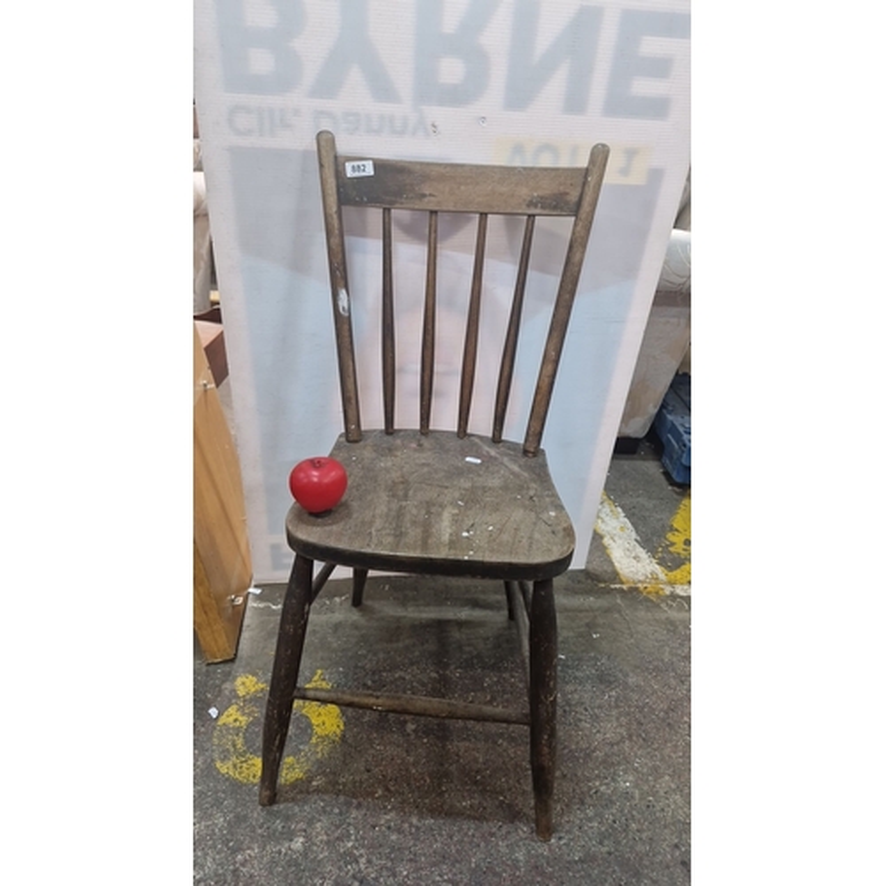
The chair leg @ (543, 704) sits 36 inches from the camera.
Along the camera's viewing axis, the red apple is 34 inches out.
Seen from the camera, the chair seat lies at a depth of 36 inches.
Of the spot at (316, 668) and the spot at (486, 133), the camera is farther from the spot at (316, 668).
